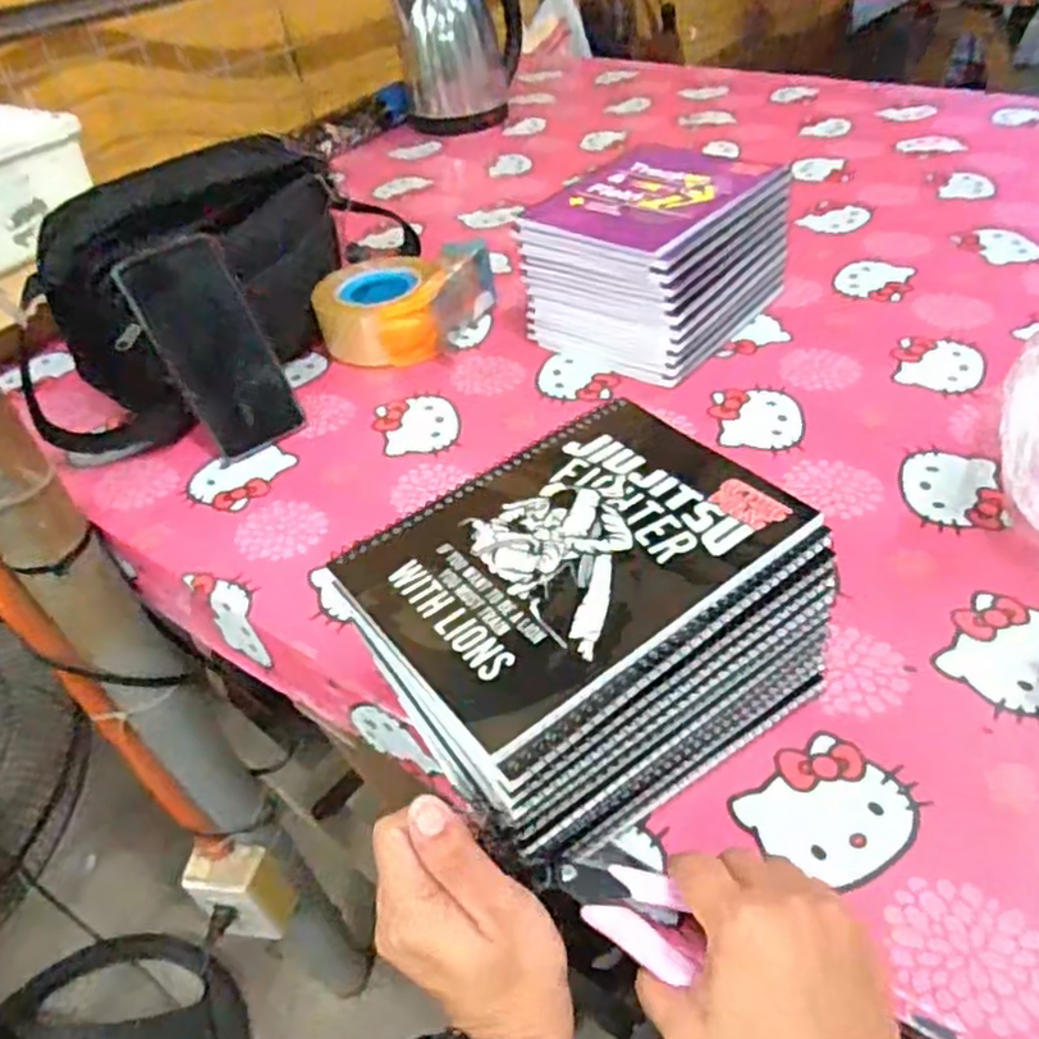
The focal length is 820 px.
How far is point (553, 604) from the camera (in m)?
0.37
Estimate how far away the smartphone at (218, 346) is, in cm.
65.7
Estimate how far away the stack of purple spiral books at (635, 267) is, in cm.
74.1
